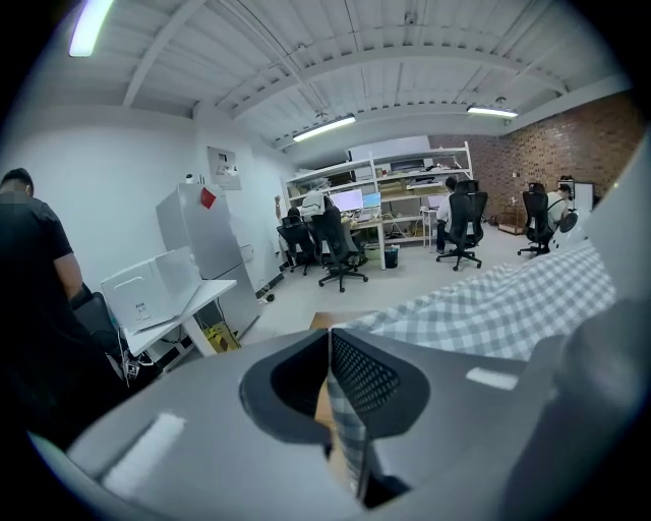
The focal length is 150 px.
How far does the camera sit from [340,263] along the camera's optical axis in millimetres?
1840

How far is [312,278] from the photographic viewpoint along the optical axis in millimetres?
2490

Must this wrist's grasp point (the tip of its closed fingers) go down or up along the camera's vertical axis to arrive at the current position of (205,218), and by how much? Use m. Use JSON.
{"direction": "up", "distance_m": 0.387}

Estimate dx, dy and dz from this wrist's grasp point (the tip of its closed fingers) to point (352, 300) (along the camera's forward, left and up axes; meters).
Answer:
(1.599, -0.259, -0.453)

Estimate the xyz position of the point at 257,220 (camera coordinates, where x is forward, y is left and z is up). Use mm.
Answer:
(2322, 1141, 579)

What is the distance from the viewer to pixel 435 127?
2.49 m

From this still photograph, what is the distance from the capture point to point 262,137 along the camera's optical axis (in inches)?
106.21

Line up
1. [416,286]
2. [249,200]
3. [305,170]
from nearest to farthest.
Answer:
[416,286]
[249,200]
[305,170]

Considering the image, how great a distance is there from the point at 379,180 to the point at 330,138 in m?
1.73

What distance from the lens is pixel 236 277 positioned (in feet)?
4.67

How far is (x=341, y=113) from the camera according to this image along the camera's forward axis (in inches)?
97.58

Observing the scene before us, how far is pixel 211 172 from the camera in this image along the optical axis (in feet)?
4.82

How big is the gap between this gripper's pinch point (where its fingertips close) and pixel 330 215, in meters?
1.63

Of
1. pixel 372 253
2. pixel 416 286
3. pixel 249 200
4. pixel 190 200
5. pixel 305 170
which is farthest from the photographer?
pixel 305 170

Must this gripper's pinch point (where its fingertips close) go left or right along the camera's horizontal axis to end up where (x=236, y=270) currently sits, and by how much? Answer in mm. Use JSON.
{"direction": "left", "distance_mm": 947}

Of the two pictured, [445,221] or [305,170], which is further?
[305,170]

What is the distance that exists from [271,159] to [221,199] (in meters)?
2.33

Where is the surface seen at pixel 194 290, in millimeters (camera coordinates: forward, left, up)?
(676, 730, -187)

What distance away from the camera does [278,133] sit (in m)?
2.80

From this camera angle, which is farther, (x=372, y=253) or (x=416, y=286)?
(x=372, y=253)

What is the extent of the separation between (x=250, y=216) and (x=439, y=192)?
11.087ft

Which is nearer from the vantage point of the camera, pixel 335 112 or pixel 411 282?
pixel 411 282

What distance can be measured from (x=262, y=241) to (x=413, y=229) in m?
2.96

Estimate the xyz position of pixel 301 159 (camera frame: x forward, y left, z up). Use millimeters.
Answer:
(3656, 721, 2562)

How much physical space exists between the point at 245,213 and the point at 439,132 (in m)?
4.44

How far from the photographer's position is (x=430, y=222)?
2.36m

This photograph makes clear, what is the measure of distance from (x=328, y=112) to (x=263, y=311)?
367.7 cm
